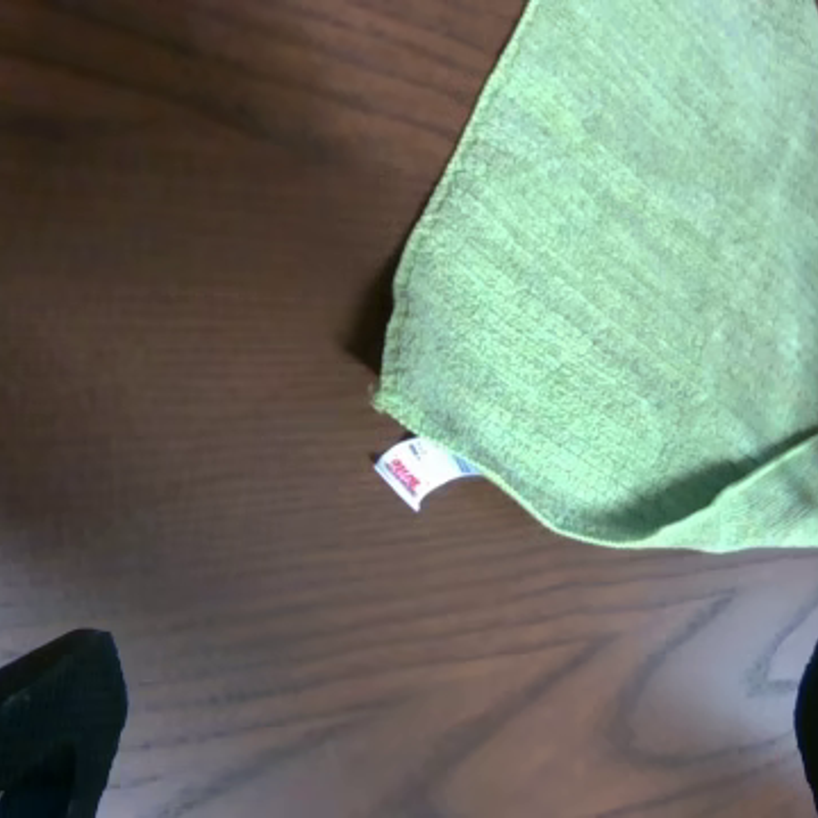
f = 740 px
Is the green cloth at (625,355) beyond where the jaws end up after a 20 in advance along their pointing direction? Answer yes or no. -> No.
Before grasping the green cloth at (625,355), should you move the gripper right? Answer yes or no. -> Yes.
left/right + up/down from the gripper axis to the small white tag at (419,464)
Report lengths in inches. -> Left 0.4 in and down 2.3 in.
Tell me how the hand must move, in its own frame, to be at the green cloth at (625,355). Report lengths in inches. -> Right 2.8 in, down 1.7 in and forward 8.5 in.
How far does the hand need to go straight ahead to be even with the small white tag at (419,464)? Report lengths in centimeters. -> ~15.1 cm.
